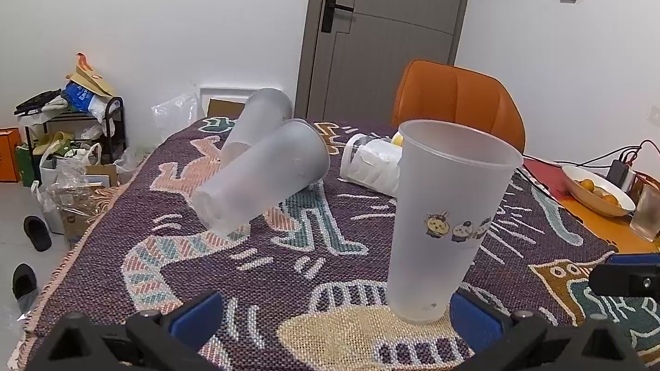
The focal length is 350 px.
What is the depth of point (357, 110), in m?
1.880
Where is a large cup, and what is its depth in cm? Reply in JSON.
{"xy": [267, 108], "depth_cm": 50.0}
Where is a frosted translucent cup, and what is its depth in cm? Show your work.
Pixel: (291, 158)
Opposite edges: (243, 153), (277, 204)
Apparent span = sqrt((277 - 243)^2 + (204 - 153)^2) = 61 px
Real span: about 6.4 cm
Distance from the camera = focal length * real span / apparent span = 350 * 6.4 / 61 = 36.7 cm
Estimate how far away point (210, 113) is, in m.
1.689
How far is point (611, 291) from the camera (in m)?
0.148
